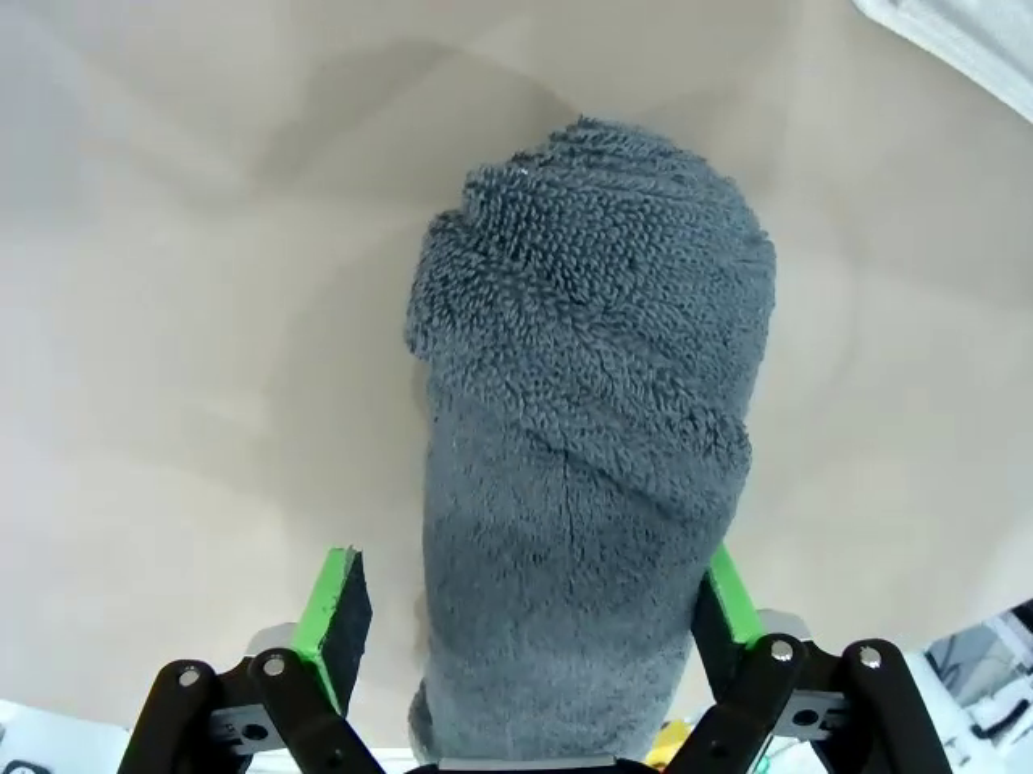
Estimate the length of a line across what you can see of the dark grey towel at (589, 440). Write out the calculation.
Actual span ≈ 6.6 cm
Opposite edges: (429, 437), (750, 444)
Apparent span = √((750 - 429)² + (444 - 437)²) = 321 px
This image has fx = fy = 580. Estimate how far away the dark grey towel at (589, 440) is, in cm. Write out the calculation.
Depth = focal length × actual span / apparent span = 580 × 6.6 / 321 = 11.9 cm
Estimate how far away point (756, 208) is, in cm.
16.3
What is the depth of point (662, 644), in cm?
12.3
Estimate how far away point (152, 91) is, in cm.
11.8
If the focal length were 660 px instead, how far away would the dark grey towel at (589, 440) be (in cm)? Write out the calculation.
Depth = focal length × actual span / apparent span = 660 × 6.6 / 321 = 13.6 cm
